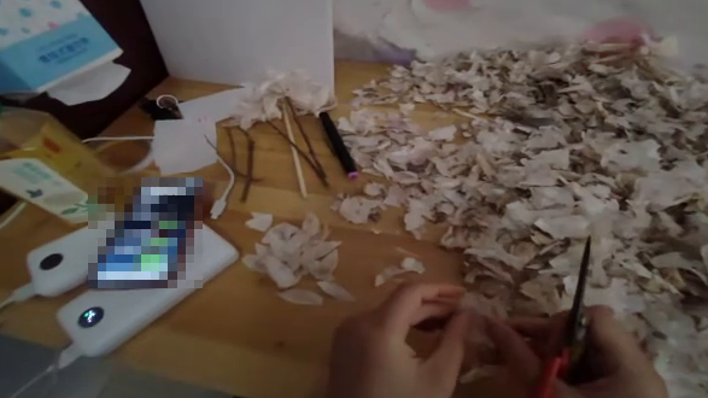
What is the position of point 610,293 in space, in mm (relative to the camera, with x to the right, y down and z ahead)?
(211, 99, 339)

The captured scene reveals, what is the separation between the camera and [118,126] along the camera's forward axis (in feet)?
1.739

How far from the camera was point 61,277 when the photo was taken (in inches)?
14.93

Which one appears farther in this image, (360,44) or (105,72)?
(360,44)

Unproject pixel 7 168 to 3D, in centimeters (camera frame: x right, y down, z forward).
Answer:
(-28.4, -3.5, 31.0)

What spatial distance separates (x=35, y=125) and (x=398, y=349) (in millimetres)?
365

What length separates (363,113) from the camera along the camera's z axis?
0.518 metres

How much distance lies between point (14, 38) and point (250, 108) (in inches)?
9.44

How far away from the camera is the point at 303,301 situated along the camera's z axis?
381 millimetres

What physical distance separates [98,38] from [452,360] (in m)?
0.495

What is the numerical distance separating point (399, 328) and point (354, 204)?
216 millimetres

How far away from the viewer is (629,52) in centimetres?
48.5

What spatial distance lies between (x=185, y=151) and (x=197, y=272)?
0.209m

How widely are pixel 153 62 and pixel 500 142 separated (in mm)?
547

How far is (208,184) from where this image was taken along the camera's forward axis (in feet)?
1.515

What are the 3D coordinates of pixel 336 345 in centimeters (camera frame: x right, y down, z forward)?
(-1.1, 11.7, 26.4)

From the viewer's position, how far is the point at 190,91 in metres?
0.569

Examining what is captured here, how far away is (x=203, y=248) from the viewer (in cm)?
40.9

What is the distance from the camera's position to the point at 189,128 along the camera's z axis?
0.512 meters
